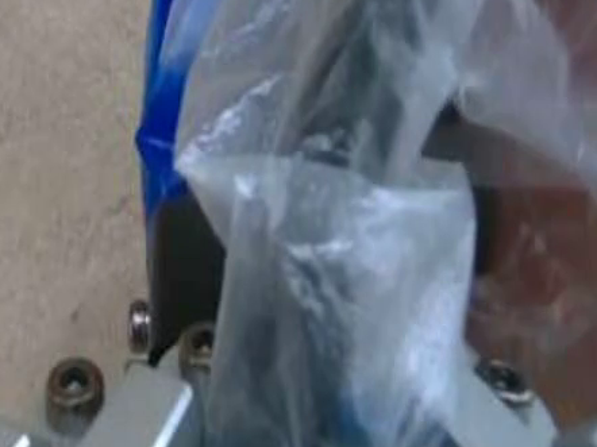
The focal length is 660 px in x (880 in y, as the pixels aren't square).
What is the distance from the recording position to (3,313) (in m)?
0.394

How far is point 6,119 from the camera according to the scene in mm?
386

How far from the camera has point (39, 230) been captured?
1.307 ft

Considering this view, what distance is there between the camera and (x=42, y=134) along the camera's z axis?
0.395 meters

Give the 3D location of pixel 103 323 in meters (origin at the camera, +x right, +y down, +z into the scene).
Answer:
(-0.128, 0.049, 0.419)

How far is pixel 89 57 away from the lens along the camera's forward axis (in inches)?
15.87

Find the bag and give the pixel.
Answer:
(341, 238)

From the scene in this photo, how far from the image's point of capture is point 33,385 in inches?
15.86

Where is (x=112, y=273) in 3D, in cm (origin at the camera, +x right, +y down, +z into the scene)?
(-12.2, 2.5, 41.9)

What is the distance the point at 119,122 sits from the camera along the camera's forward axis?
0.413 metres

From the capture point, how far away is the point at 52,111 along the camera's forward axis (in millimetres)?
396
